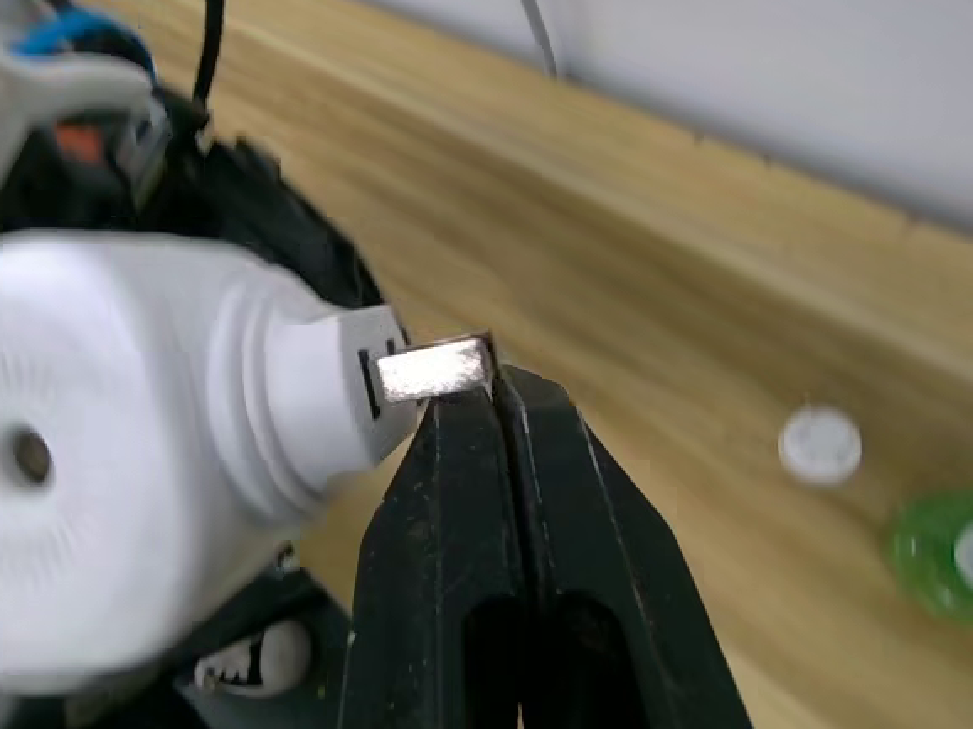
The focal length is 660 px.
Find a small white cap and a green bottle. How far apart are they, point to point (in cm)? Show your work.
Small white cap: pixel (822, 438), depth ~ 26.5 cm
Green bottle: pixel (933, 527), depth ~ 22.6 cm
Offset across the image ~ 2.9 cm
Depth offset = 26.5 - 22.6 = 3.9 cm
Distance = sqrt(offset across the image**2 + depth offset**2) = sqrt(2.9**2 + 3.9**2) = 4.9 cm
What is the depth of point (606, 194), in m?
0.338
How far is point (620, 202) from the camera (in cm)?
33.4
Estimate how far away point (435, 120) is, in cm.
39.5
